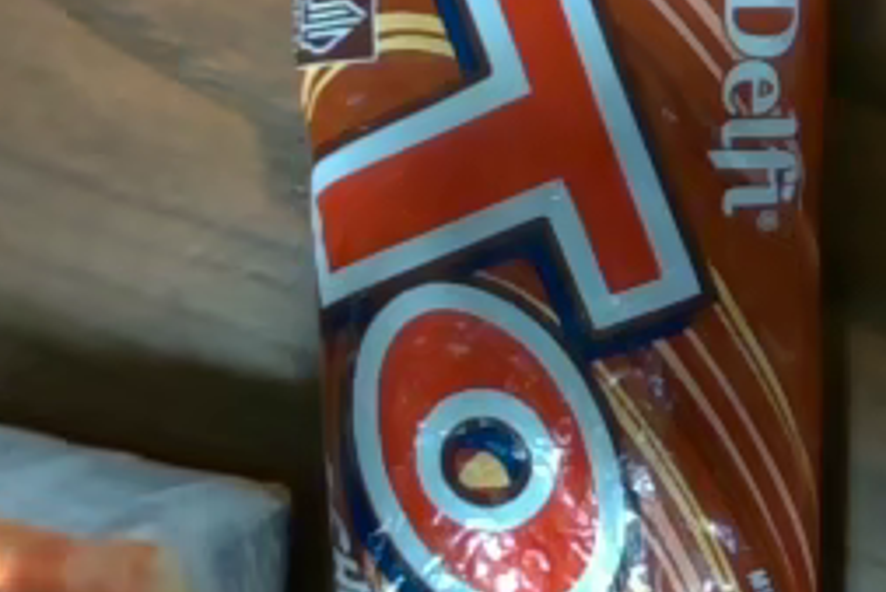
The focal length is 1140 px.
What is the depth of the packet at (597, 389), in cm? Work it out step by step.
Actual size: about 4.3 cm
Edges: (328, 386), (822, 392)
Size in the image = sqrt((822 - 328)^2 + (392 - 386)^2) = 494 px
Depth = focal length * actual size / size in the image = 1140 * 4.3 / 494 = 9.9 cm
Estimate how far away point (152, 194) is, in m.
0.12
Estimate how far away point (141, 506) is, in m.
0.11
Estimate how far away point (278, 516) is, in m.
0.12
